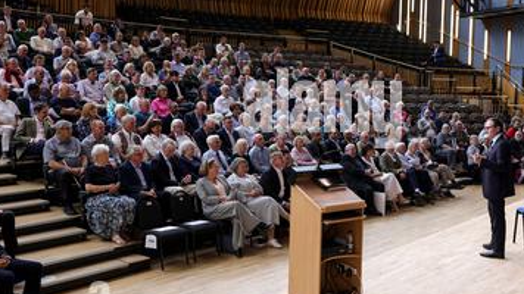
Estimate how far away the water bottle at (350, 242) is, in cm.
413.3
